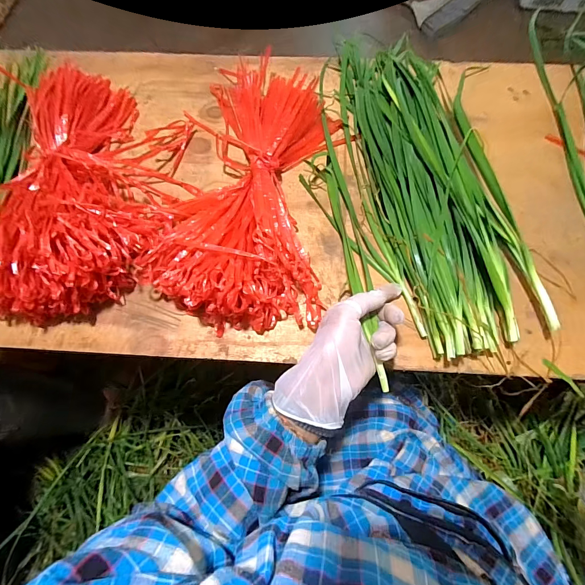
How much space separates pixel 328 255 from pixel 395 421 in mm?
213

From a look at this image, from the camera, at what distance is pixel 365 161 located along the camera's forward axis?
43.6 centimetres

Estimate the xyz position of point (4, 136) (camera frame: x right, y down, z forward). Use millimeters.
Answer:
(-390, -212, 453)

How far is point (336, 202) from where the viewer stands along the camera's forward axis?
41.6cm

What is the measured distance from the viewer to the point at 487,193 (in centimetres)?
37.9

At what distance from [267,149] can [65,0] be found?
6.324 feet

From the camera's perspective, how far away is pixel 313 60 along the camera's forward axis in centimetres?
49.6

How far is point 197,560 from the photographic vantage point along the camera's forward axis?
22.3 centimetres

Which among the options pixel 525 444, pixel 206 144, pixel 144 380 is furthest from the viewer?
pixel 144 380

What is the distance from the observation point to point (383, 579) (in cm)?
18.0

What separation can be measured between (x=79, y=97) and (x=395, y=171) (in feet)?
1.36

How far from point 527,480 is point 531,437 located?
66 millimetres

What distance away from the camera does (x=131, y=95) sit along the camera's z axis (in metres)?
0.48

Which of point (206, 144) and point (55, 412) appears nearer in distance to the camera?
point (206, 144)

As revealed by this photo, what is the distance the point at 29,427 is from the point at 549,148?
0.99 metres

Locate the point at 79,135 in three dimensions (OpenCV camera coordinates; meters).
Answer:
(-0.273, -0.201, 0.429)

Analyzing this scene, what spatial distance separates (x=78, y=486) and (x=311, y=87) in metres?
0.92

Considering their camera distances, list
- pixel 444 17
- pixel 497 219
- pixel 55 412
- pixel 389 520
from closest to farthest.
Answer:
pixel 389 520 < pixel 497 219 < pixel 55 412 < pixel 444 17

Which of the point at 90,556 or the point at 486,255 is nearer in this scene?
the point at 90,556

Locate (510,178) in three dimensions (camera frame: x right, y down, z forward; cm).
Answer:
(28.7, -15.0, 44.0)

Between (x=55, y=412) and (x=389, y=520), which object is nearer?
(x=389, y=520)

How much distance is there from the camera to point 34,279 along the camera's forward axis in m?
0.33

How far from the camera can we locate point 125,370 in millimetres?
867
